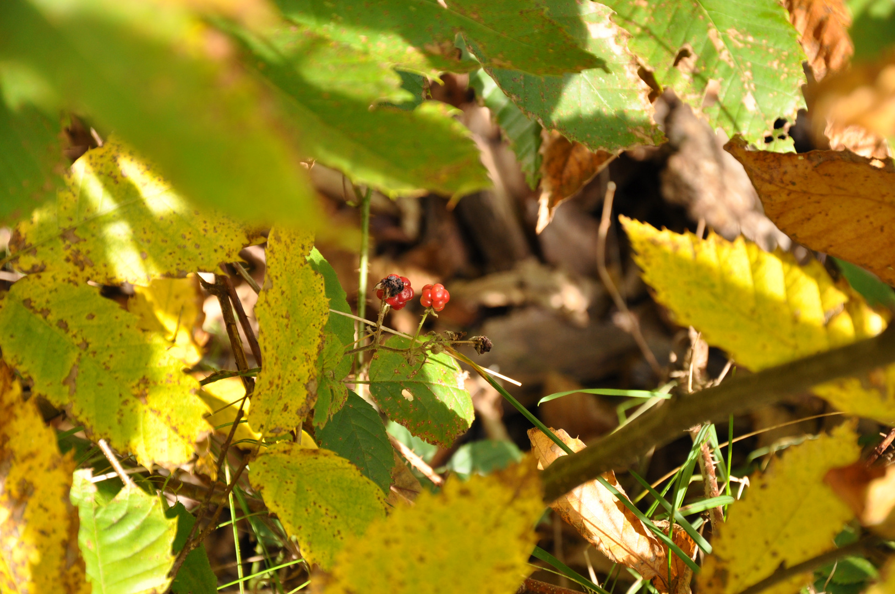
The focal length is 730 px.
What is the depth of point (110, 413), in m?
0.221
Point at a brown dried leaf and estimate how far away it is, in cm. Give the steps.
Position in the image: (603, 516)
Endpoints: (528, 430), (666, 591)
Size in pixels = sqrt((666 - 528)^2 + (591 - 430)^2) = 212 px
Real size ≈ 7.8 cm
Distance from the camera = focal length * real size / size in pixels = 730 * 7.8 / 212 = 26.9 cm
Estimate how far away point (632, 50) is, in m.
0.292
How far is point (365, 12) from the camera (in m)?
0.194
